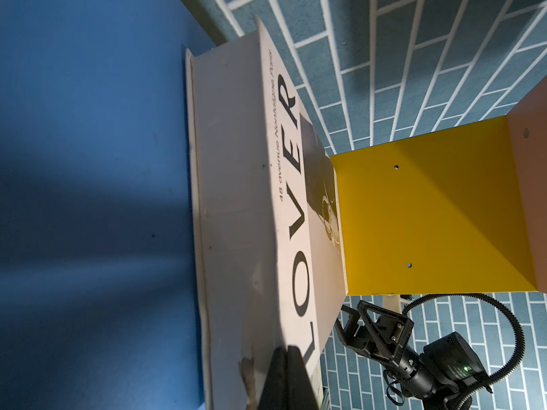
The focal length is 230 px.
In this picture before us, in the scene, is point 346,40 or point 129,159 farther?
point 346,40

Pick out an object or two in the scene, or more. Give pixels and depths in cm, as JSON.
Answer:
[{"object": "LOVER book", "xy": [236, 198], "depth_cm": 10.3}]

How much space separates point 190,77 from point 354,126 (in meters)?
0.37

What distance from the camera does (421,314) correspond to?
0.76m

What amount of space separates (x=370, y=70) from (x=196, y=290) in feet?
1.05

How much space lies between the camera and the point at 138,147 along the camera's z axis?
0.308 feet

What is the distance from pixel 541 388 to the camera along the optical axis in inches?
24.20

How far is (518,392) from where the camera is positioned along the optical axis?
63.5 cm

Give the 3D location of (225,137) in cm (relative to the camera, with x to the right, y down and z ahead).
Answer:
(-2.2, -2.8, 10.9)

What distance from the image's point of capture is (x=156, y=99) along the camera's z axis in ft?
0.35

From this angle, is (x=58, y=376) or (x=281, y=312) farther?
(x=281, y=312)

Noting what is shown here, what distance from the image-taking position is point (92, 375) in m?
0.07

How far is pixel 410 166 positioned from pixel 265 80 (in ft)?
0.94

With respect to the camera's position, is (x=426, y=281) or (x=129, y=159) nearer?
(x=129, y=159)

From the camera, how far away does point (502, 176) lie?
272mm

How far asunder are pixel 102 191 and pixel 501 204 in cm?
38.6

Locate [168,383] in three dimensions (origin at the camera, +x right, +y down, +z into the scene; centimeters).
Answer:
(-4.1, 6.6, 8.8)

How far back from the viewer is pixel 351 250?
1.082 feet
